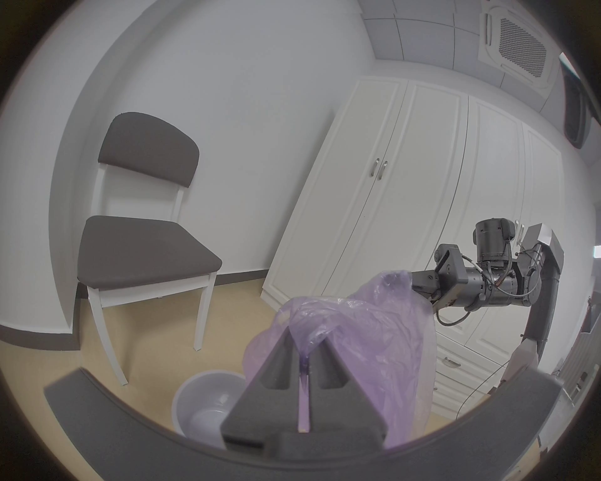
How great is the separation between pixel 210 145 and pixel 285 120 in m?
0.515

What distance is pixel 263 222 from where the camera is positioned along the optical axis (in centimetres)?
114.0

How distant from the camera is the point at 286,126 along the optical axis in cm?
89.7

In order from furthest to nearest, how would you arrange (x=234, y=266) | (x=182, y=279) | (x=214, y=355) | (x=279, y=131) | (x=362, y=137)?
(x=234, y=266), (x=279, y=131), (x=362, y=137), (x=214, y=355), (x=182, y=279)

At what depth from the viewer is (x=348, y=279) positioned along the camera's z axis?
0.809 metres

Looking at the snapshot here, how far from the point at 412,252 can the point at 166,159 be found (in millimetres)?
1097

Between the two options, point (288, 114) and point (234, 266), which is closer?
point (288, 114)

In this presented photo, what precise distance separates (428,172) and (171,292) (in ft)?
3.643

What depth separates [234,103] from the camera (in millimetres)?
592

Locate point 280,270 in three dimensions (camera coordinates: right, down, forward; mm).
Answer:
(-126, 186, 1033)

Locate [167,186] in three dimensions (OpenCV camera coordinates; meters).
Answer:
(-0.566, -0.239, 0.554)

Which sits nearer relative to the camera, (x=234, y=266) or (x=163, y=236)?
(x=163, y=236)

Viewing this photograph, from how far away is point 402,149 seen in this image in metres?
0.690

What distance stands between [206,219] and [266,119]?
2.111 feet

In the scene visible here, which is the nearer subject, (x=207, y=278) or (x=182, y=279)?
(x=182, y=279)

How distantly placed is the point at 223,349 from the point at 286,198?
1.052 metres

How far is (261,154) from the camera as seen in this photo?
2.841 ft

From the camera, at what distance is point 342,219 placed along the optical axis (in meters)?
0.846

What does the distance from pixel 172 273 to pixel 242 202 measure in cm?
67.7

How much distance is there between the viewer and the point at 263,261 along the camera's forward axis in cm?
133.5

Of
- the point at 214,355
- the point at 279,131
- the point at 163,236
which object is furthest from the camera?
the point at 279,131

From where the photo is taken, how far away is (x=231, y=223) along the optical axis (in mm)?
920

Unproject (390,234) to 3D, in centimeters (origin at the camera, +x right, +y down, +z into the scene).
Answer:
(43.4, -3.6, 71.9)
